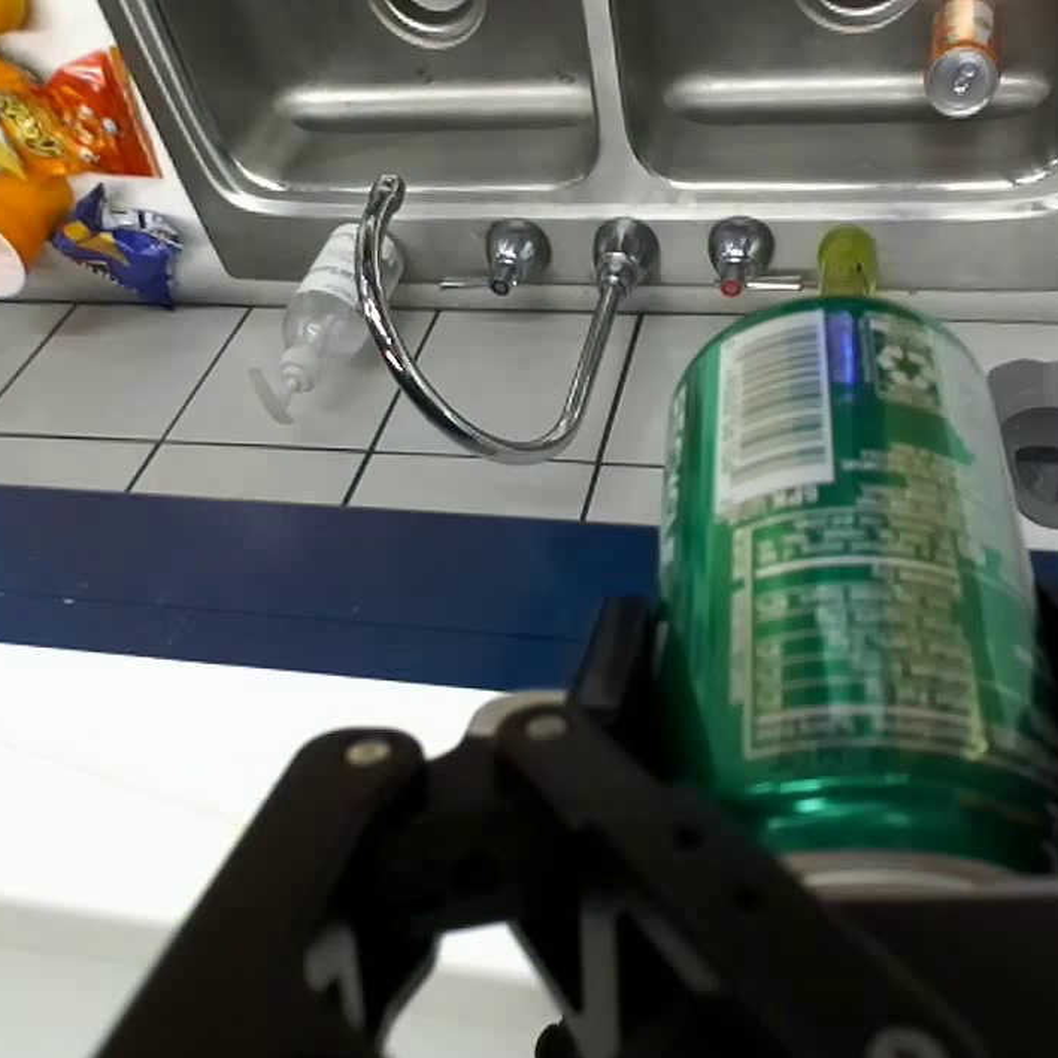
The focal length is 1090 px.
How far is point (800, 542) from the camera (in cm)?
13.8
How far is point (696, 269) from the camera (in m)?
0.964
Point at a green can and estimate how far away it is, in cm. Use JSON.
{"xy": [854, 684], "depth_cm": 12.4}
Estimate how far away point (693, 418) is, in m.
0.170
